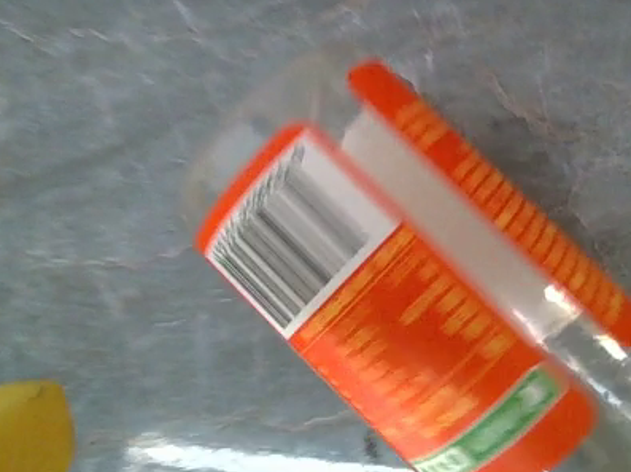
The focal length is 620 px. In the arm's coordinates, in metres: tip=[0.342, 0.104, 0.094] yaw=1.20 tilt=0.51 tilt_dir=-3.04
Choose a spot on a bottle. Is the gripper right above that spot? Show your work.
Bottle: at (460, 323)
Going straight down, the gripper lands at: (409, 365)
Error right in the image: about 0.010 m
Error up in the image: about 0.008 m
Image right, in the arm's axes = (cos(yaw), sin(yaw)) = (cos(1.20), sin(1.20)) = (0.362, 0.932)
Image up, in the arm's axes = (-sin(yaw), cos(yaw)) = (-0.932, 0.362)
Move = error right * image right + error up * image up = 0.010 * (0.362, 0.932) + 0.008 * (-0.932, 0.362) = (-0.004, 0.012) m
Goal = tip + move = (0.342, 0.104) + (-0.004, 0.012) = (0.338, 0.116) m
Distance to move = sqrt((-0.004)^2 + 0.012^2) = 0.013 m
Lined up (within 0.02 m)? 0.013 < 0.02, so yes
